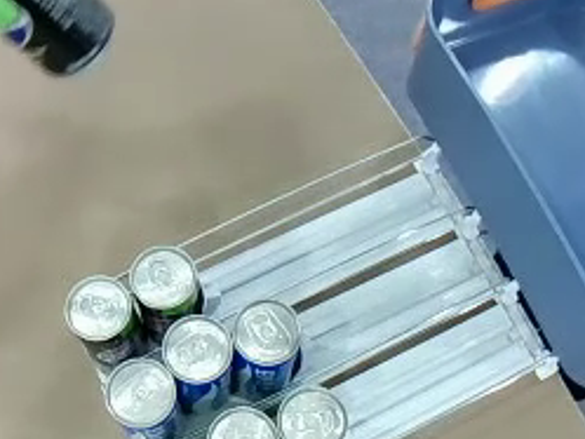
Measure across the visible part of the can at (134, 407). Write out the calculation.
True size ≈ 5.0 cm
Edge pixels: (109, 407), (177, 407)
Size in the image = 177 − 109 = 68 px
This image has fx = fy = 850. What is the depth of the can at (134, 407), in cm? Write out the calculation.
Depth = focal length × true size ÷ size in the image = 850 × 5.0 ÷ 68 = 62.5 cm
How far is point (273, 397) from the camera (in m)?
0.68
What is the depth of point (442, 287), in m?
0.77
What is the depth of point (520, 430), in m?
0.75
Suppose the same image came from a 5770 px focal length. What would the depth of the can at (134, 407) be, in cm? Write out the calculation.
Depth = focal length × true size ÷ size in the image = 5770 × 5.0 ÷ 68 = 424.3 cm
